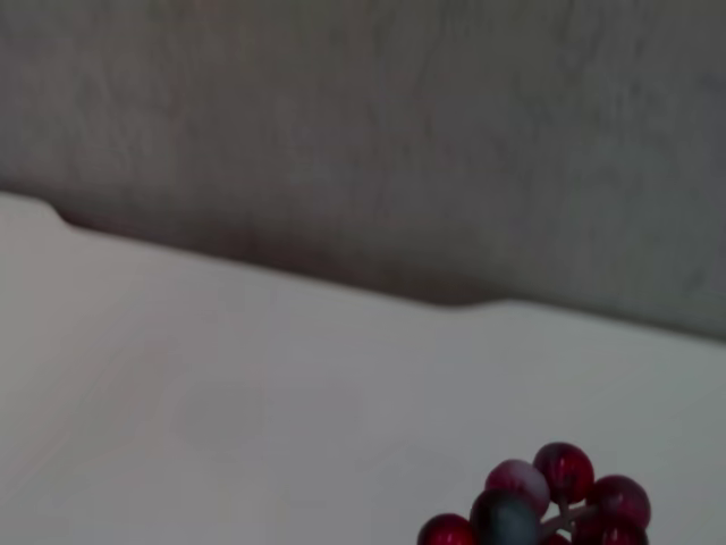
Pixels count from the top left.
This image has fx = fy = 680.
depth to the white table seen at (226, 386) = 44.6 centimetres.
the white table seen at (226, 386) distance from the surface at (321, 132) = 18.7 centimetres.
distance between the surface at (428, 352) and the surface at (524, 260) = 10.0 centimetres.
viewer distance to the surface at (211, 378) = 45.1 centimetres.
